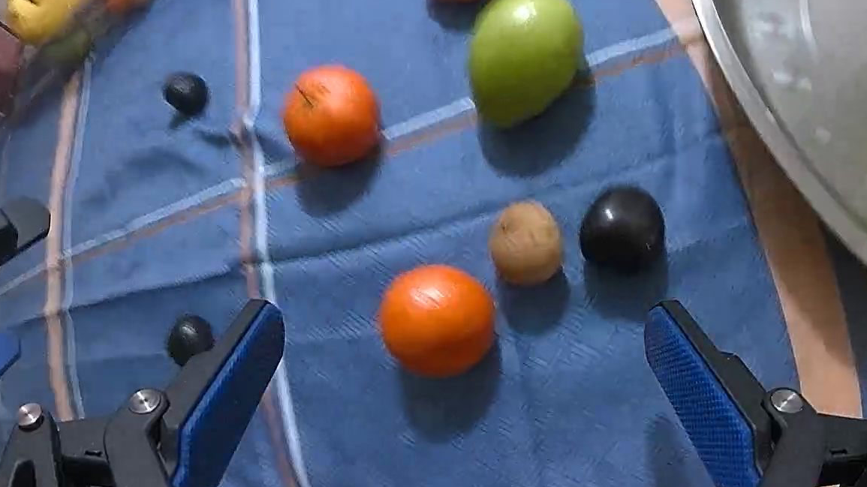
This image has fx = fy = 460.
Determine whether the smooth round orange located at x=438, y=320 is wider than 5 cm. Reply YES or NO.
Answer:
NO
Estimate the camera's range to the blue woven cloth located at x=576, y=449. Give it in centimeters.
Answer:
~13.2 cm
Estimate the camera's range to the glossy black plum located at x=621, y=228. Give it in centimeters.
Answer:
~13.3 cm
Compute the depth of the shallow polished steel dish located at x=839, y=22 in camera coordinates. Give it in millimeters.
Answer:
~143 mm
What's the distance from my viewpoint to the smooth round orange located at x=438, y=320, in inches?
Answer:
~5.2 in
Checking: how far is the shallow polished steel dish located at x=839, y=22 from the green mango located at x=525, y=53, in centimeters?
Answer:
~14.8 cm
